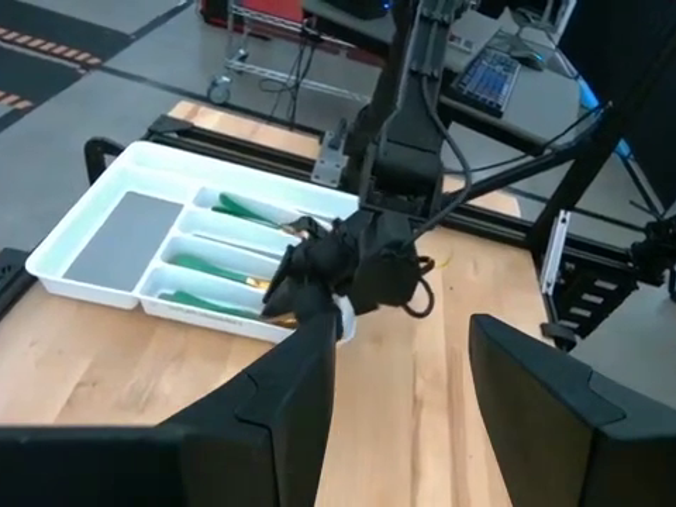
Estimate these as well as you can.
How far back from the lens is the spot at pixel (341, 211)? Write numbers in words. Thirty-one inches.
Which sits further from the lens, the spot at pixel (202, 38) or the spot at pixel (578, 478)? The spot at pixel (202, 38).
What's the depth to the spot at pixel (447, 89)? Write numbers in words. Forty-four inches.
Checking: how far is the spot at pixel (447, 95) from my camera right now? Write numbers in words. Forty-four inches.
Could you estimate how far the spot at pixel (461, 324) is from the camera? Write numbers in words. Twenty-seven inches.
